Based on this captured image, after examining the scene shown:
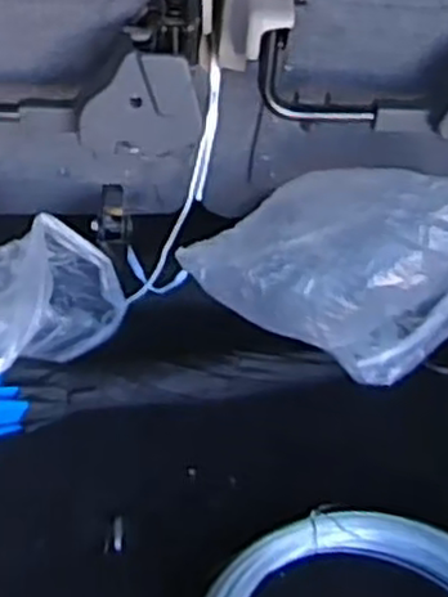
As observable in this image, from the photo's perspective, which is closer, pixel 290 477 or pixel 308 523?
pixel 308 523

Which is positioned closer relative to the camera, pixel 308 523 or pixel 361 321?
pixel 308 523

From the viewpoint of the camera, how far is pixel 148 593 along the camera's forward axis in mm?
1097

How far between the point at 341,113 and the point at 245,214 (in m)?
0.28

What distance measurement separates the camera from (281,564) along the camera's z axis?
1075 mm

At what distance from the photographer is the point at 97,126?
0.99 metres

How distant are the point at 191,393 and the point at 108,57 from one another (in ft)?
1.56

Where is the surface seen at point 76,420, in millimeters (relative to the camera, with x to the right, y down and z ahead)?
(-200, 164, 1181)

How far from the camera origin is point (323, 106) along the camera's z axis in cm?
108.9

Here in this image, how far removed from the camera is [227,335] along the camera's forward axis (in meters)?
1.29

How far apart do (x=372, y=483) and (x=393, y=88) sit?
0.54 m

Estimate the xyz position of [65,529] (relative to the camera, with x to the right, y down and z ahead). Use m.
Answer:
(-0.199, 0.287, 1.093)

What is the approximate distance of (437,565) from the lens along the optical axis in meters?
1.10

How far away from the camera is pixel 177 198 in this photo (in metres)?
1.31

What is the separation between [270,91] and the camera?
104.1 cm

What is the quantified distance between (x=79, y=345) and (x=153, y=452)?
0.21 meters

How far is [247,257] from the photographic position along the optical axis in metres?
1.19

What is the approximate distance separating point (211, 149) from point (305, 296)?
0.23 metres

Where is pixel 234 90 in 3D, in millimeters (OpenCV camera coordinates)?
(14, -269, 1117)

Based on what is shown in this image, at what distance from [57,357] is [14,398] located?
0.404 feet

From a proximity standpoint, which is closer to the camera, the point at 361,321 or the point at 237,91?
the point at 237,91
